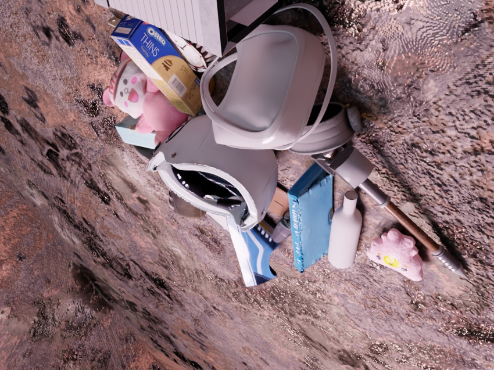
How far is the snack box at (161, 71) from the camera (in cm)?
91.3
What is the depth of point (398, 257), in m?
0.891
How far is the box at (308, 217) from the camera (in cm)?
99.1
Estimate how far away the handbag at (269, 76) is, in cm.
79.7
